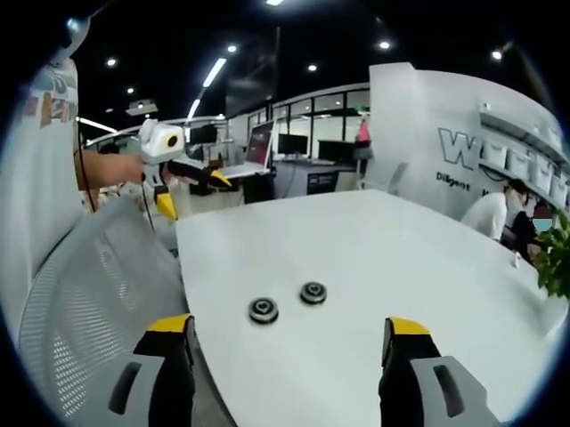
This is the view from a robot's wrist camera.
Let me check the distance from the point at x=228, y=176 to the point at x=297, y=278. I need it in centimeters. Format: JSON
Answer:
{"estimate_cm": 57.0}
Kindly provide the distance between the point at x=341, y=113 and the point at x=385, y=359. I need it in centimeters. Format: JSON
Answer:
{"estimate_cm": 412.2}
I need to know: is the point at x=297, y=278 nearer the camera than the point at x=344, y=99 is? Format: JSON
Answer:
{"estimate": true}
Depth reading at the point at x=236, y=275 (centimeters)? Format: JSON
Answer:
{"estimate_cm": 33.8}
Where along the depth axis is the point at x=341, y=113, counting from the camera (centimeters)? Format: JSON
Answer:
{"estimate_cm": 326.9}
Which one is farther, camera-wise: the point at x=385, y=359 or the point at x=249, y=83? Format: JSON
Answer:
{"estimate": "point at x=249, y=83"}
